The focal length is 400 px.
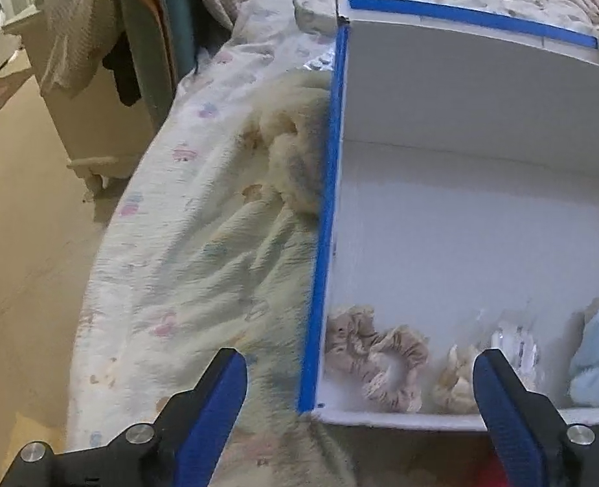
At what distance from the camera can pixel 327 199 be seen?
17.5 cm

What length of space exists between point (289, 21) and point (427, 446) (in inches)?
21.94

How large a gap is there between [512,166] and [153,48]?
45.8cm

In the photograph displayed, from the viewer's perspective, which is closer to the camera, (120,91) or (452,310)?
(452,310)

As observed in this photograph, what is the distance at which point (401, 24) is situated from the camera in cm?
21.6

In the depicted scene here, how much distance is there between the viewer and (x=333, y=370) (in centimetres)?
24.5

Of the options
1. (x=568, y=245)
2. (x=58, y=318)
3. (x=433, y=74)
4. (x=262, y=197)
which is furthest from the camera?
(x=58, y=318)

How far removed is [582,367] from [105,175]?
109.0cm

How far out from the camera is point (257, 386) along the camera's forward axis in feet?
0.80

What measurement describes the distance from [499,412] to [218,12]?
576 millimetres

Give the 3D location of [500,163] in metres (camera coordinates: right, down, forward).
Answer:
(0.172, -0.071, 0.309)

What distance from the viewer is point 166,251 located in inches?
12.18

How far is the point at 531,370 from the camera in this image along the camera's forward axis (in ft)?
0.75

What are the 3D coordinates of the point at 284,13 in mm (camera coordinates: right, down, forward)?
(-33, -337, 518)

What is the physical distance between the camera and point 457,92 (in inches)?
10.11

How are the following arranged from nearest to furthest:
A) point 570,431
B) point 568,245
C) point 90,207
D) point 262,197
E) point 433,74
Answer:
point 570,431 < point 433,74 < point 568,245 < point 262,197 < point 90,207

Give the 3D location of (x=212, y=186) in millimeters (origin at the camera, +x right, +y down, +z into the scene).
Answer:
(-77, -49, 342)

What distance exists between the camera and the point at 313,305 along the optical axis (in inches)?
6.27

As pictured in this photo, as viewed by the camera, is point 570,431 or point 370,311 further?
point 370,311

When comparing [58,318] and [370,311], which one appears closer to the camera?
[370,311]

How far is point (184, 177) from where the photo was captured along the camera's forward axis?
350 millimetres

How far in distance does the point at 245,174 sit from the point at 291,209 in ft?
0.22

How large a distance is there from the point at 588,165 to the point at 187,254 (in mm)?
362
